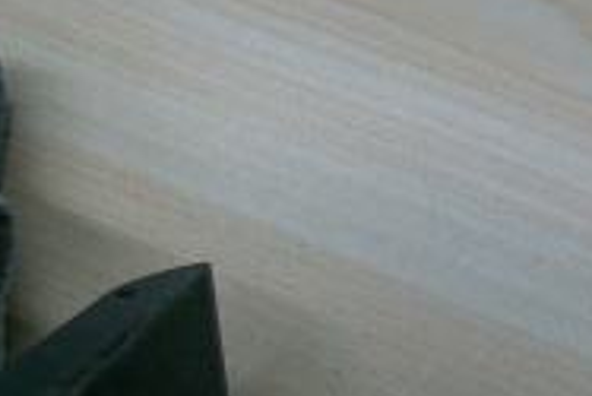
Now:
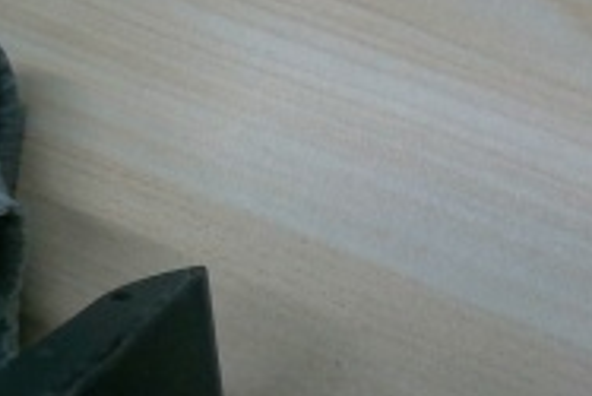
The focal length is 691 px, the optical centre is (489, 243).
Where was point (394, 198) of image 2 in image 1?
[394, 202]
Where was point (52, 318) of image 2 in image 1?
[39, 321]
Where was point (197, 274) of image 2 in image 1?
[202, 270]
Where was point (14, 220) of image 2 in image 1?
[3, 219]
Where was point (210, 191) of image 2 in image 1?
[205, 193]
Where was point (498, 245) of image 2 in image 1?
[501, 252]
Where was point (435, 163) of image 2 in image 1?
[436, 168]
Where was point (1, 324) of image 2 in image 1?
out of view
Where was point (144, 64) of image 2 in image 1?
[137, 62]
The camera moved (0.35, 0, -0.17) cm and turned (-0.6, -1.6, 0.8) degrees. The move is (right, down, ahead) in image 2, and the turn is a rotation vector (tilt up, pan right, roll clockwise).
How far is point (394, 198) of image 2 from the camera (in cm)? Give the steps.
In image 1: (394, 202)
Lens distortion: small
Without the rotation = (394, 202) rotated by (0.6, 1.6, -0.8) degrees = (413, 196)
Shift in x = 413 - 394 = 19 px
Pixels from centre = 413 - 489 = -76 px
Depth = (focal length × move right - pixels from centre × move ahead) / shift = (691 × 0.35 - (-76) × (-0.17)) / 19 = (241.85 - 12.92) / 19 = 228.93 / 19 = 12.0 cm
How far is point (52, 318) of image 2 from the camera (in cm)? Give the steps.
In image 1: (39, 321)
Lens distortion: small
Without the rotation = (39, 321) rotated by (0.6, 1.6, -0.8) degrees = (68, 318)
Shift in x = 68 - 52 = 16 px
Pixels from centre = 68 - 489 = -421 px
Depth = (focal length × move right - pixels from centre × move ahead) / shift = (691 × 0.35 - (-421) × (-0.17)) / 16 = (241.85 - 71.57) / 16 = 170.28 / 16 = 10.6 cm
